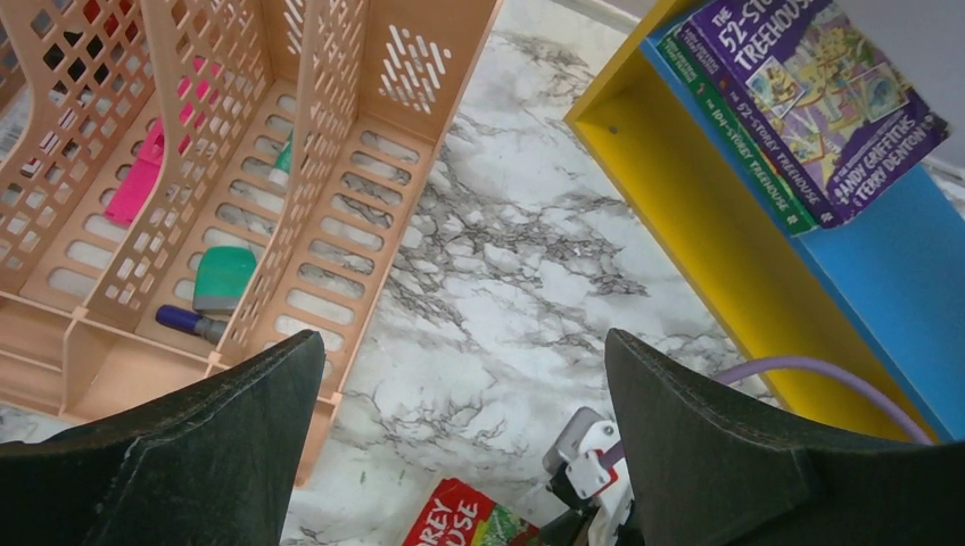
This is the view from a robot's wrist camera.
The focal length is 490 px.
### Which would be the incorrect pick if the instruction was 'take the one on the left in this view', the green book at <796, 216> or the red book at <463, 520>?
The green book

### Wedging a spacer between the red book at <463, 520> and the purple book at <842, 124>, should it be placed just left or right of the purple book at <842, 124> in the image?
Left

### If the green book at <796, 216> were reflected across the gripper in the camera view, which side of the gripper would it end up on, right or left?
Left

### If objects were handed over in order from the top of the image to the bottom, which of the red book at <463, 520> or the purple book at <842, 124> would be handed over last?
The red book

